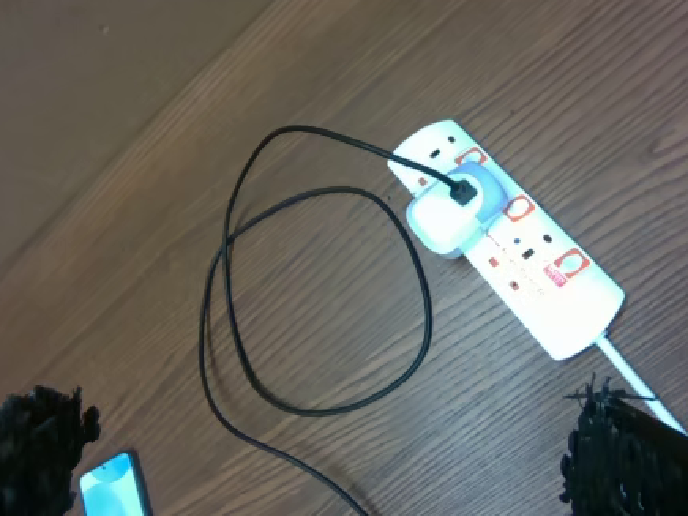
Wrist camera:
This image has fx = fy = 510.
[INFO] the white adapter at column 562, row 295 left-right relation to gripper: Right.
[INFO] the white adapter at column 562, row 295 approach depth from fingertips: 23.2 centimeters.
